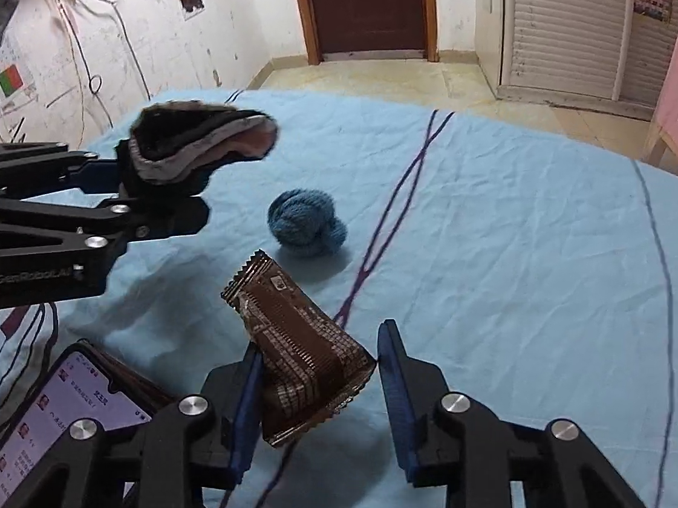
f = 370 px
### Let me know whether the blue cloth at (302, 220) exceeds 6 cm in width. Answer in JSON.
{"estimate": false}

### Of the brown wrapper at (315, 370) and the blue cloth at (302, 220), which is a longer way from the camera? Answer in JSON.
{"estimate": "blue cloth"}

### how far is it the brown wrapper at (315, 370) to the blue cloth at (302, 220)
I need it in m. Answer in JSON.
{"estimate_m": 0.089}

